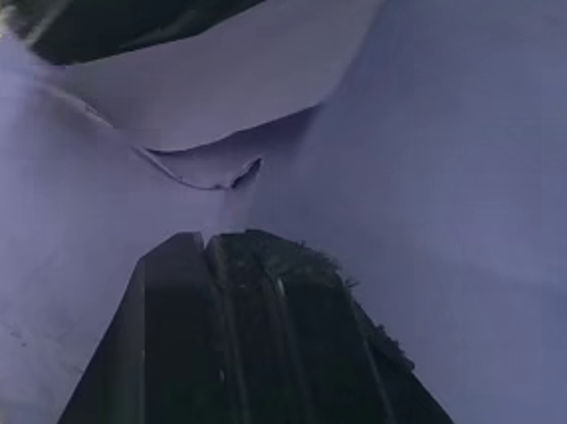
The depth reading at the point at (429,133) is 109 mm.
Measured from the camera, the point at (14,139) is 102 mm away.
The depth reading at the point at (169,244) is 87 mm.
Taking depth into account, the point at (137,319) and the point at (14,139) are 45 mm apart.
